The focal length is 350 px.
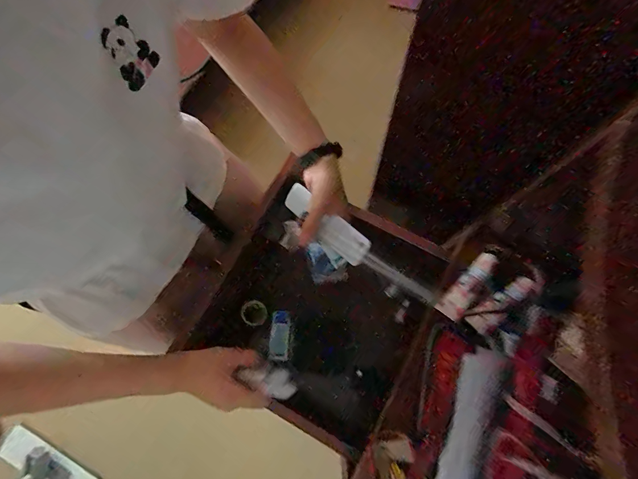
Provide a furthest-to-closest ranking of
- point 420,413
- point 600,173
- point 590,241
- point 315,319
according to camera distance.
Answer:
1. point 315,319
2. point 420,413
3. point 590,241
4. point 600,173

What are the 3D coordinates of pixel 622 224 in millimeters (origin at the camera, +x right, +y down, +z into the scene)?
(276, -14, 310)

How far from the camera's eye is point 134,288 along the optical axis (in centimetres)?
44.9

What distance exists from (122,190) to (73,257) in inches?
3.94

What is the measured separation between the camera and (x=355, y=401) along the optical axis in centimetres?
45.9

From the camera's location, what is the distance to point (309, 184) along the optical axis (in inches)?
18.89

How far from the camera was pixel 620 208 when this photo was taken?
30.3 centimetres

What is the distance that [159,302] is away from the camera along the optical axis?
456 mm

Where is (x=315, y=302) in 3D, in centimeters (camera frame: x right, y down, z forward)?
(-0.6, 8.7, 48.7)

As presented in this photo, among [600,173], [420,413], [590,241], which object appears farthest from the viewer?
[420,413]

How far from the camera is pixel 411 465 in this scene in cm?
42.0

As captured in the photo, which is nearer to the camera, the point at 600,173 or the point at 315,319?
the point at 600,173

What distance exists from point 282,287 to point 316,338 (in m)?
0.08

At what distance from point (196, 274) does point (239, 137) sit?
19.9cm

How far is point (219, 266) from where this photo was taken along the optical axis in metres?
0.49

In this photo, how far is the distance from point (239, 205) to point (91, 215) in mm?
183

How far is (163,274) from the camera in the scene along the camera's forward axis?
469 millimetres

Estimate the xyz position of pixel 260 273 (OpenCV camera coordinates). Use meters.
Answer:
(-0.084, 0.047, 0.496)

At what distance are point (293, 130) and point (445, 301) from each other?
0.32 m

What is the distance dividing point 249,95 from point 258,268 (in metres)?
0.24

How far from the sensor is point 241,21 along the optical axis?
1.362 feet

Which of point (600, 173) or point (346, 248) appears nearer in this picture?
point (600, 173)
